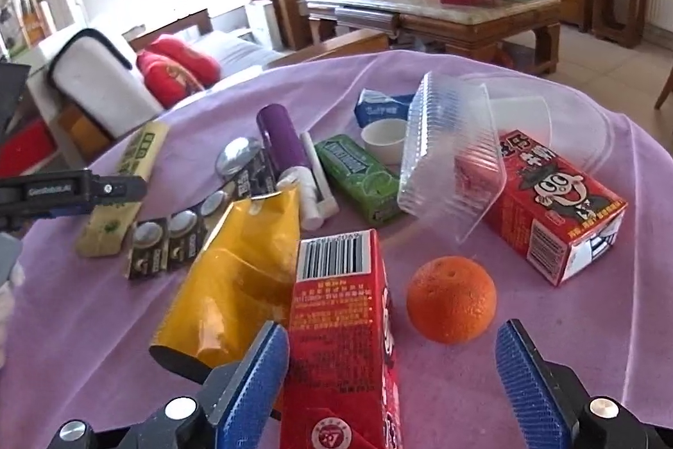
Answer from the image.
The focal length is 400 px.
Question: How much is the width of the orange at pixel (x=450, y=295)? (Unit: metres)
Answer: 0.036 metres

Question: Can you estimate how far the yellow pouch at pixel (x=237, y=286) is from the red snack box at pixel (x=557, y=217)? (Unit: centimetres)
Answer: 13.9 centimetres

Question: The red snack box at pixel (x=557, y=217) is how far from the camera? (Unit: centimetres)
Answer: 16.9 centimetres

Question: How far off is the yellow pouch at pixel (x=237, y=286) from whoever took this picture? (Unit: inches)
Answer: 5.5 inches

